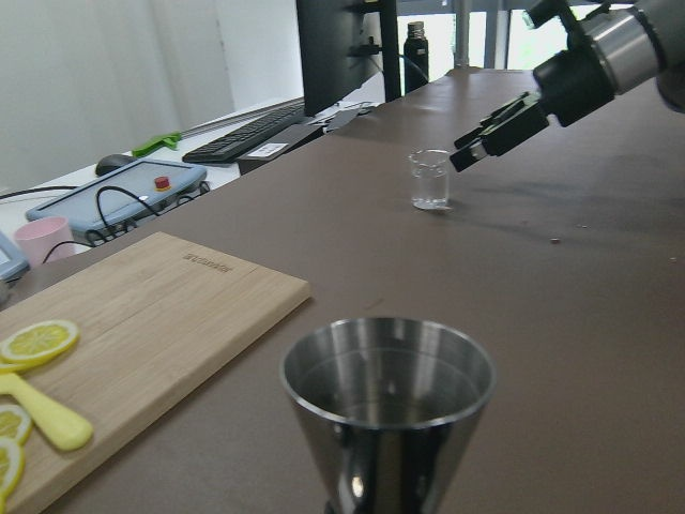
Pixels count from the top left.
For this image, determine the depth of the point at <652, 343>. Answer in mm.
approx. 369 mm
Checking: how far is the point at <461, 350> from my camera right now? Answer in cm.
approx. 12.5 cm
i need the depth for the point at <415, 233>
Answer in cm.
approx. 55.6 cm
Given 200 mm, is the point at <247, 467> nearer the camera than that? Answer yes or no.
no
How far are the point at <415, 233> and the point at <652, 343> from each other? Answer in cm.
approx. 25.6 cm
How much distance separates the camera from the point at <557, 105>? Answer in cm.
approx. 50.5 cm
